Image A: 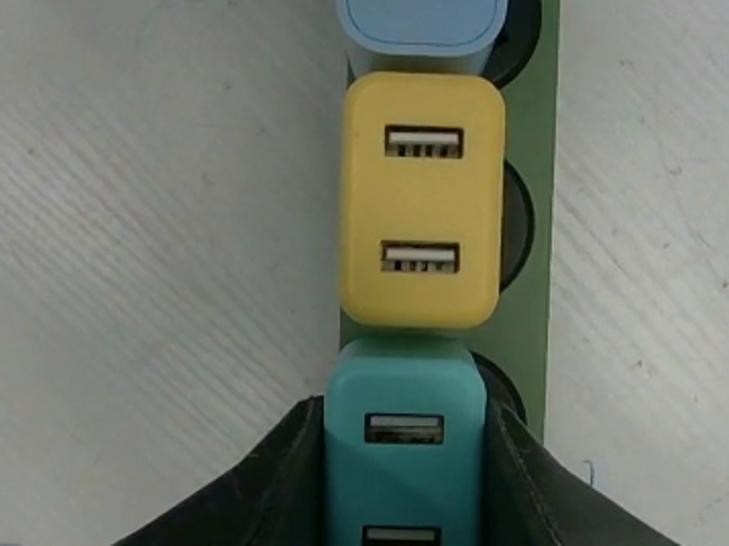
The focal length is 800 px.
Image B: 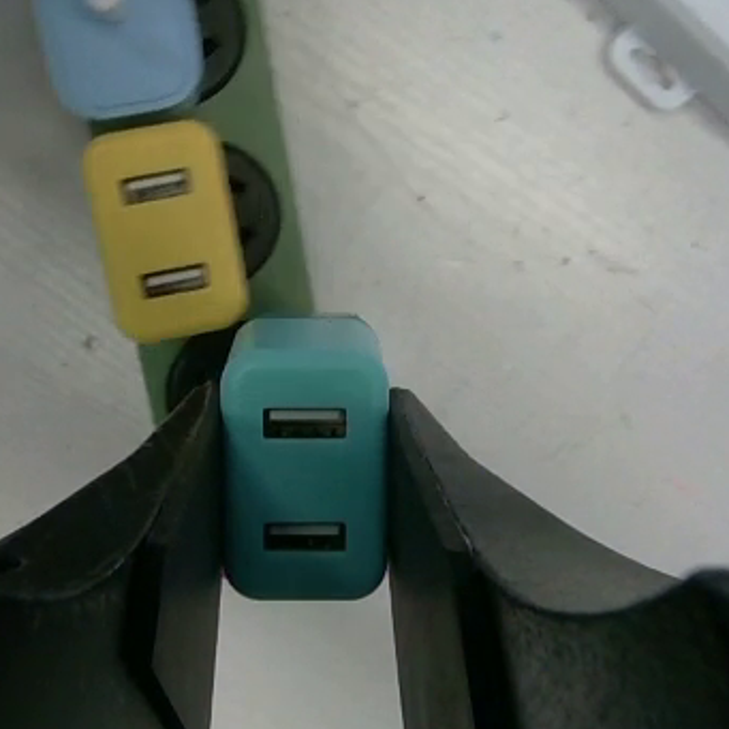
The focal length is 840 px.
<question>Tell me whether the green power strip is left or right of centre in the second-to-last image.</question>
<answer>right</answer>
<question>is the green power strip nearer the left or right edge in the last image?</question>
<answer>left</answer>
